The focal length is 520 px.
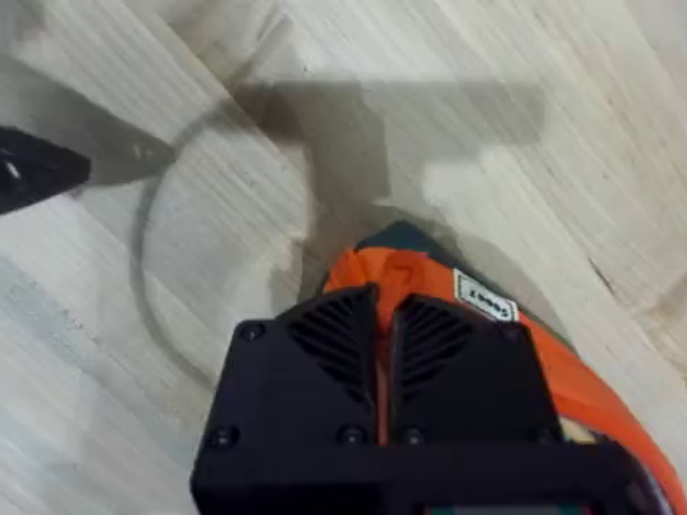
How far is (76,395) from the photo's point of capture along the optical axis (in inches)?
11.39

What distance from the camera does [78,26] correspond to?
24.4cm

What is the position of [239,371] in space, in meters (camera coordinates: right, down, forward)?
(-0.029, 0.032, 0.149)

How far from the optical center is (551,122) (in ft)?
0.876

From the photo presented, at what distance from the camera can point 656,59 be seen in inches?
10.30

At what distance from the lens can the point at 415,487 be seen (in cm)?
10.5

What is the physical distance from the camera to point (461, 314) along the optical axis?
167 millimetres

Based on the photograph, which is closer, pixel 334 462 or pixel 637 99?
pixel 334 462

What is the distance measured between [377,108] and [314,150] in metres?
0.038

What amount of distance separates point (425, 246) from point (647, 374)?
0.166 m

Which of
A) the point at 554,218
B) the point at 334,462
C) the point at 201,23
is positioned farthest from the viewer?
the point at 554,218

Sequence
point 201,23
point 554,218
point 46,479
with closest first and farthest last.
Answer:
point 201,23
point 554,218
point 46,479

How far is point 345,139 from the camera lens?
263 mm

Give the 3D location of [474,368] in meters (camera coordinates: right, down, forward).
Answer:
(0.035, 0.030, 0.139)

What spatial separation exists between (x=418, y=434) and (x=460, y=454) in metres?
0.015

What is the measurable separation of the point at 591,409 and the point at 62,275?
0.826ft

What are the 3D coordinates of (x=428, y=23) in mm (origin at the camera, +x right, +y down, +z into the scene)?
(42, -114, 252)

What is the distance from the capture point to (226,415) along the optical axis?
0.135 metres

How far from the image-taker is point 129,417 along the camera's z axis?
29.4cm

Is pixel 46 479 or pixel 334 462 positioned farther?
pixel 46 479

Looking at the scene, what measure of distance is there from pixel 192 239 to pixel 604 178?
221 millimetres

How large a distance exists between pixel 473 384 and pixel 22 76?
243mm

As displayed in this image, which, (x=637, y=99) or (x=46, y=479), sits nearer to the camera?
(x=637, y=99)
